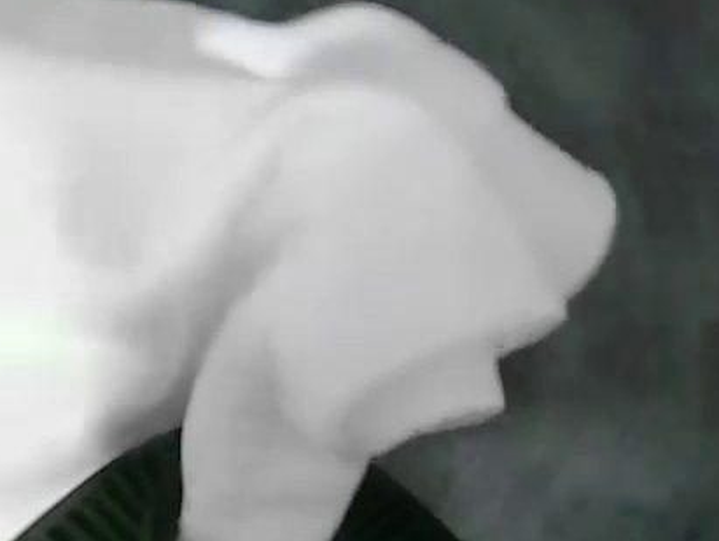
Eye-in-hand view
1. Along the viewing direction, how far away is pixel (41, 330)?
10.7cm
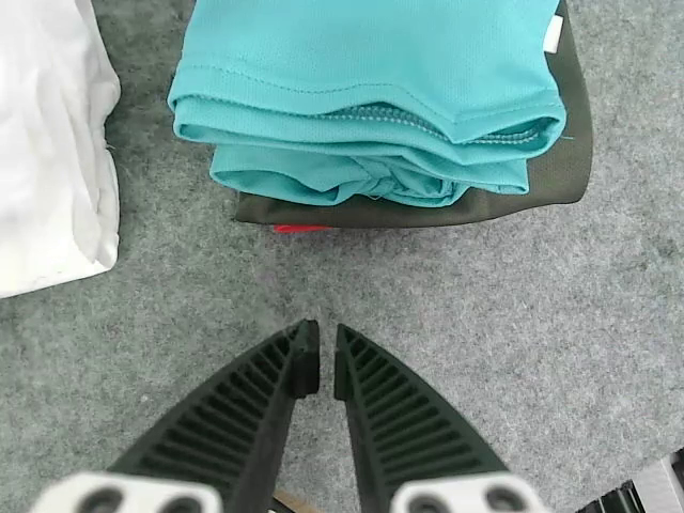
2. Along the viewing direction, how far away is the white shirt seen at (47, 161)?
19.1cm
